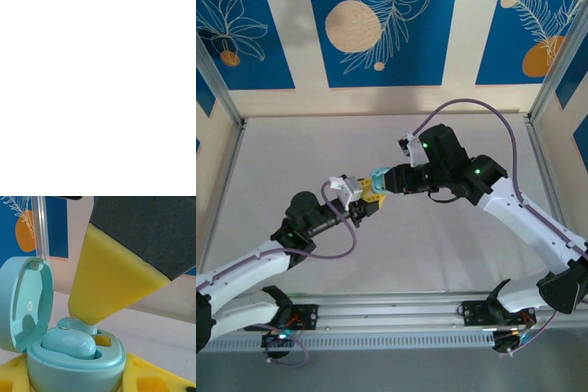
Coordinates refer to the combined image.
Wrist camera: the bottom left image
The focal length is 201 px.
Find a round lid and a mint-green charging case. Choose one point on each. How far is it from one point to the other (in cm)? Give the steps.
Round lid: at (20, 303), depth ~ 9.1 cm
Mint-green charging case: at (76, 372), depth ~ 6.1 cm
Difference in the image plane ~ 3.2 cm
Depth difference = 9.1 - 6.1 = 3.0 cm
Distance = sqrt(difference in the image plane**2 + depth difference**2) = sqrt(3.2**2 + 3.0**2) = 4.4 cm
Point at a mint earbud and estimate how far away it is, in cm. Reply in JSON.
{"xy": [66, 344], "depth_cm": 7.2}
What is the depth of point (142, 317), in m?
0.643
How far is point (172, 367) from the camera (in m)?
0.447
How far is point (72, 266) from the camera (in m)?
0.844
